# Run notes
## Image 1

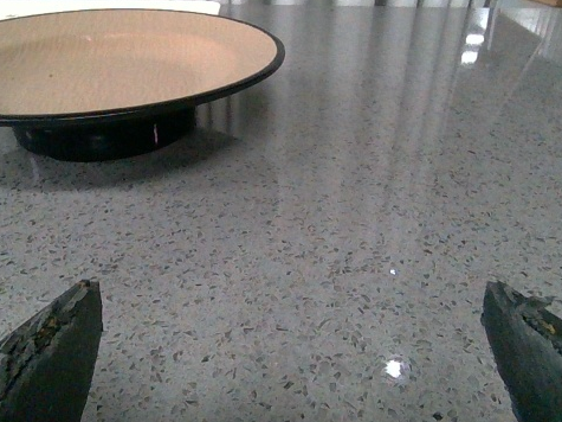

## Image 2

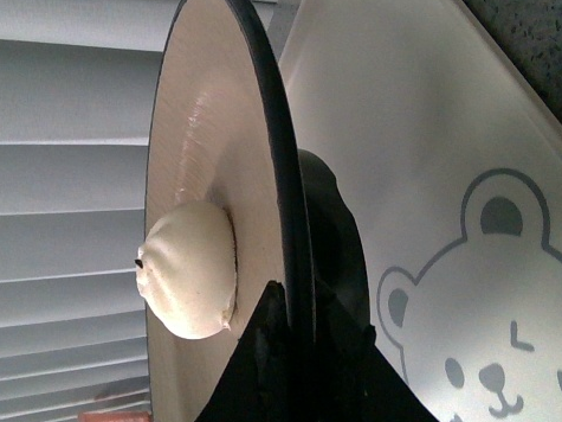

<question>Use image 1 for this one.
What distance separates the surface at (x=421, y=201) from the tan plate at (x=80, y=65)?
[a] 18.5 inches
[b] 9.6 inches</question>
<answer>[b] 9.6 inches</answer>
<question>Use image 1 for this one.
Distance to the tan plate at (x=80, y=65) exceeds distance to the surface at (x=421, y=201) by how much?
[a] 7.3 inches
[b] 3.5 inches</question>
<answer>[b] 3.5 inches</answer>
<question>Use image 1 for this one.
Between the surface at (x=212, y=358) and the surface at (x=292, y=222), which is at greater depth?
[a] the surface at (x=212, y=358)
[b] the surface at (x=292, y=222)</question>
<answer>[b] the surface at (x=292, y=222)</answer>
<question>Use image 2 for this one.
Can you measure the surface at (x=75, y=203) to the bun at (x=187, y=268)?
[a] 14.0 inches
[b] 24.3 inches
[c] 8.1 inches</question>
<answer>[a] 14.0 inches</answer>
